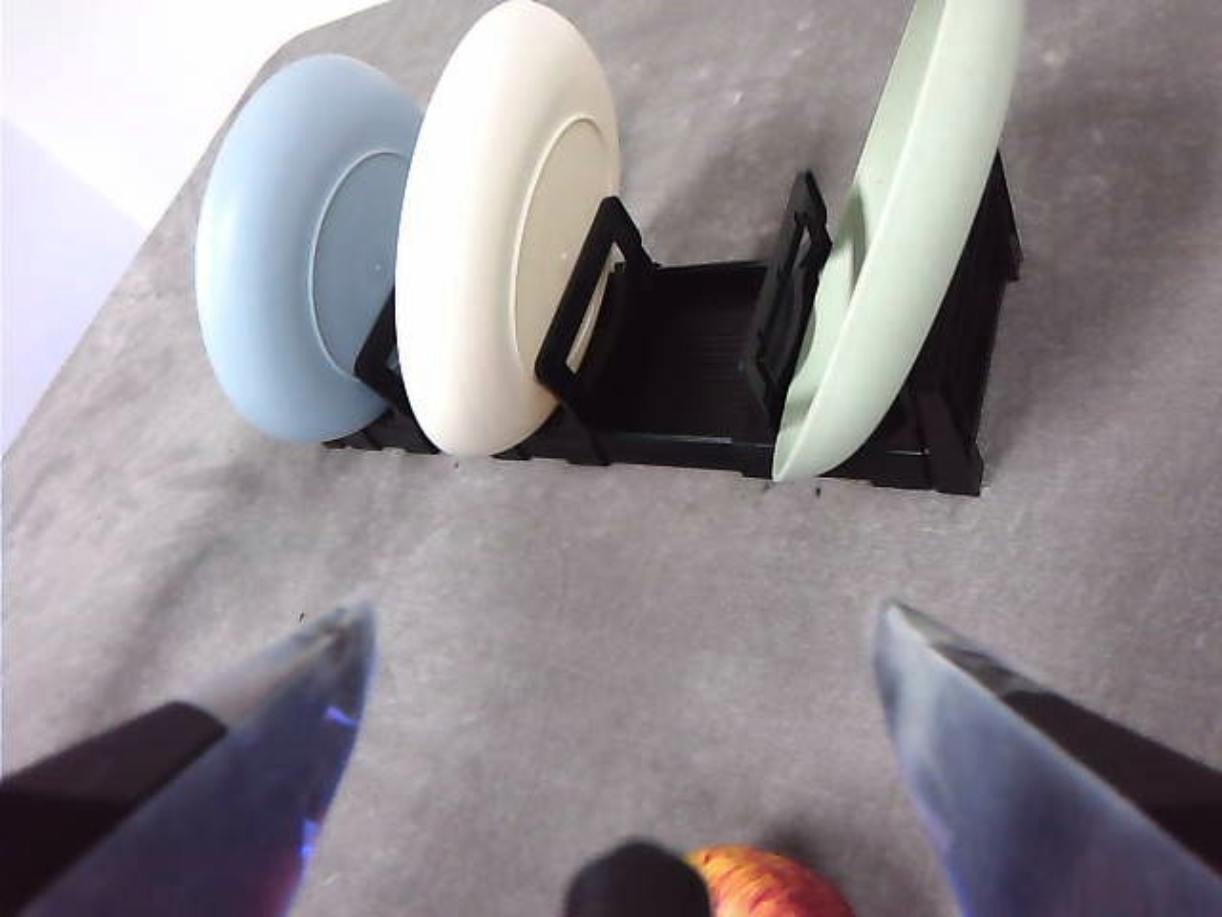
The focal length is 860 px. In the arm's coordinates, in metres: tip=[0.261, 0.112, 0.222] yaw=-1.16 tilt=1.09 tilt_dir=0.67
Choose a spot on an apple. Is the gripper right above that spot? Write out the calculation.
Apple: pixel (772, 883)
Spot straight below the gripper: (896, 895)
Error right in the image ≈ -0.024 m
Error up in the image ≈ -0.006 m
Image right, in the arm's axes = (cos(yaw), sin(yaw)) = (cos(-1.16), sin(-1.16)) = (0.399, -0.917)
Image up, in the arm's axes = (-sin(yaw), cos(yaw)) = (0.917, 0.399)
Move = error right × image right + error up × image up = -0.024 × (0.399, -0.917) + (-0.006) × (0.917, 0.399) = (-0.015, 0.020) m
Target = tip + move = (0.261, 0.112) + (-0.015, 0.020) = (0.246, 0.132) m
Length of the move = √((-0.015)² + 0.020²) = 0.025 m
Lined up (within 0.02 m)? 0.025 ≥ 0.02, so no
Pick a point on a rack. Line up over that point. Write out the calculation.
Rack: pixel (688, 363)
Spot straight below the gripper: (896, 895)
Error right in the image ≈ -0.055 m
Error up in the image ≈ 0.247 m
Image right, in the arm's axes = (cos(yaw), sin(yaw)) = (cos(-1.16), sin(-1.16)) = (0.399, -0.917)
Image up, in the arm's axes = (-sin(yaw), cos(yaw)) = (0.917, 0.399)
Move = error right × image right + error up × image up = -0.055 × (0.399, -0.917) + 0.247 × (0.917, 0.399) = (0.205, 0.149) m
Target = tip + move = (0.261, 0.112) + (0.205, 0.149) = (0.466, 0.261) m
Length of the move = √(0.205² + 0.149²) = 0.253 m
Already lined up (within 0.02 m)? 0.253 ≥ 0.02, so no
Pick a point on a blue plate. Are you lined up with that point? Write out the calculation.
Blue plate: pixel (287, 249)
Spot straight below the gripper: (896, 895)
Error right in the image ≈ -0.197 m
Error up in the image ≈ 0.253 m
Image right, in the arm's axes = (cos(yaw), sin(yaw)) = (cos(-1.16), sin(-1.16)) = (0.399, -0.917)
Image up, in the arm's axes = (-sin(yaw), cos(yaw)) = (0.917, 0.399)
Move = error right × image right + error up × image up = -0.197 × (0.399, -0.917) + 0.253 × (0.917, 0.399) = (0.153, 0.282) m
Target = tip + move = (0.261, 0.112) + (0.153, 0.282) = (0.414, 0.394) m
Length of the move = √(0.153² + 0.282²) = 0.321 m
Lined up (within 0.02 m)? 0.321 ≥ 0.02, so no
